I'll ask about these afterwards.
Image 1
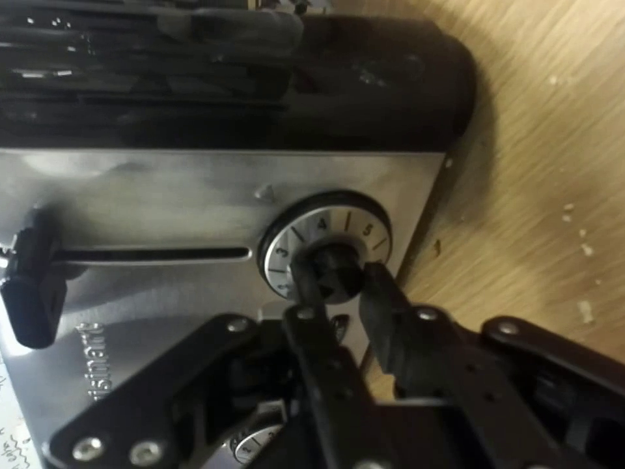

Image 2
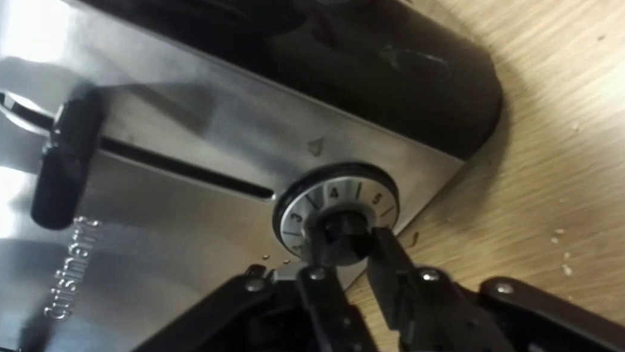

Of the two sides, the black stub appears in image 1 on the left.
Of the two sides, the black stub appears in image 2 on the left.
